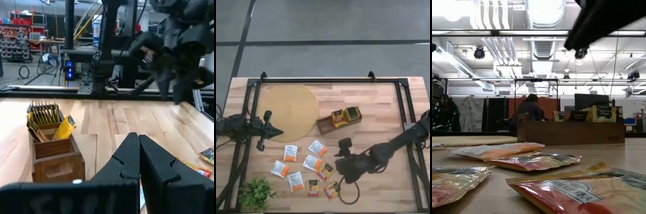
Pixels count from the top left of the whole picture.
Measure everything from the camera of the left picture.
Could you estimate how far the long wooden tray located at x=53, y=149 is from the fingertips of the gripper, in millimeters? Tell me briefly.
roughly 308 millimetres
